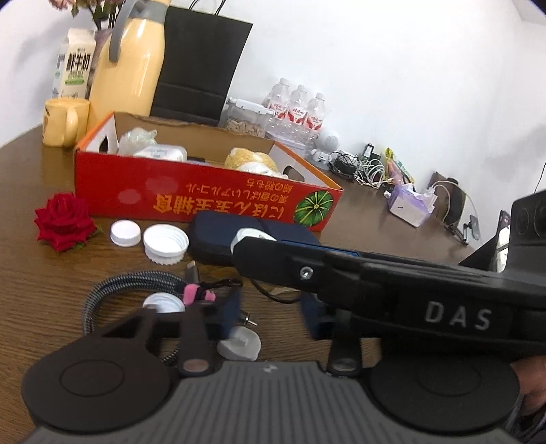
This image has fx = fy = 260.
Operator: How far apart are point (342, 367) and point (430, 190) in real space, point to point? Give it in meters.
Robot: about 0.986 m
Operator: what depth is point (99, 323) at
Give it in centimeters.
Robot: about 13.4 cm
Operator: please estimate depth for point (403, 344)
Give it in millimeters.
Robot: about 65 mm
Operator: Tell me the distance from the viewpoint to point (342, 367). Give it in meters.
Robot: about 0.059 m
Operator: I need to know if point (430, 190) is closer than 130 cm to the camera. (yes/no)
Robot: yes
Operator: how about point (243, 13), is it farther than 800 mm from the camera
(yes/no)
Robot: no
